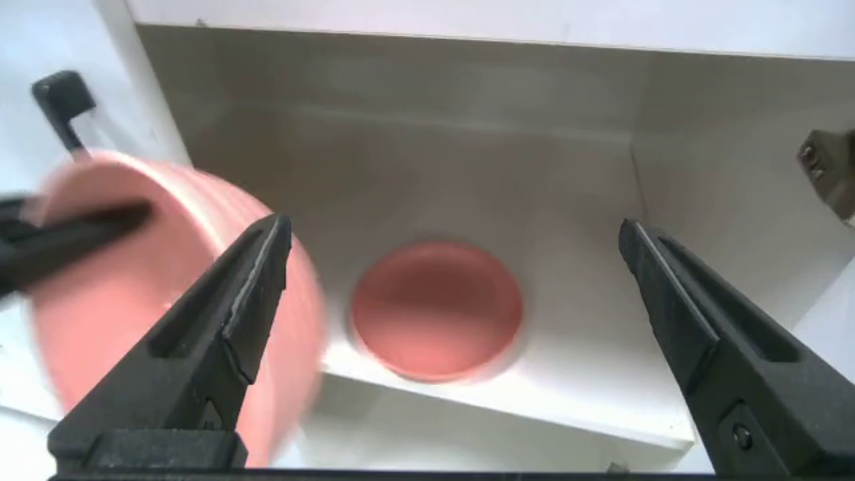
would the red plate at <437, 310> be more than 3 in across Yes.
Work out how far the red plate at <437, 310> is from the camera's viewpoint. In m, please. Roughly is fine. 0.46 m.
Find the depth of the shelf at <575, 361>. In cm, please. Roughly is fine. 43 cm.
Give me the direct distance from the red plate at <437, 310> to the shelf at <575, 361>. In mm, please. 144 mm.
